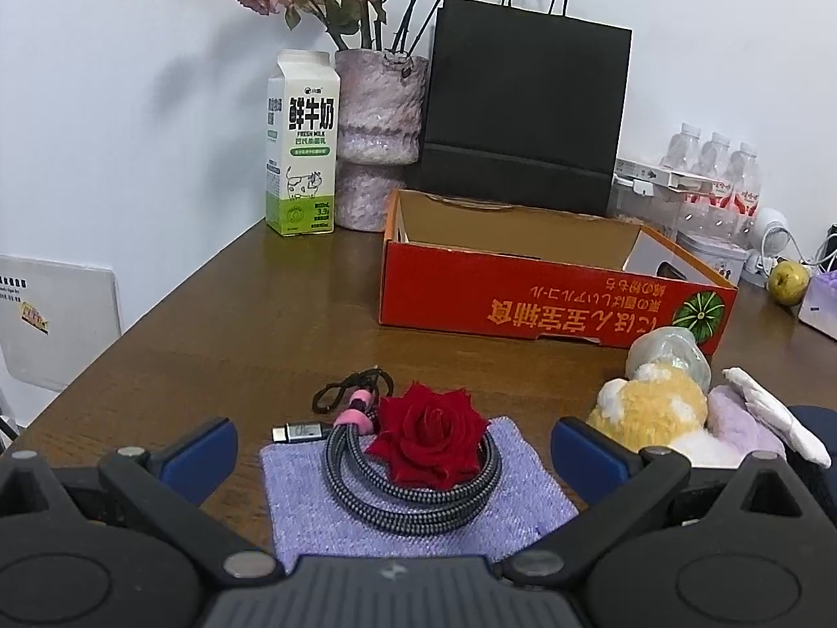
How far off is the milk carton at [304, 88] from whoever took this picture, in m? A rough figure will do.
0.54 m
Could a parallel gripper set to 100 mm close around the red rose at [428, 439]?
yes
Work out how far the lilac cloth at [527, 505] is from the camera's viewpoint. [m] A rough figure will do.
0.22 m
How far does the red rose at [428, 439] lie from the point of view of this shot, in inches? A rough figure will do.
9 in
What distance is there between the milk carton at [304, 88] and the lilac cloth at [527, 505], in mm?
501 mm
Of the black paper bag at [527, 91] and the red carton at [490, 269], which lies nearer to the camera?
the red carton
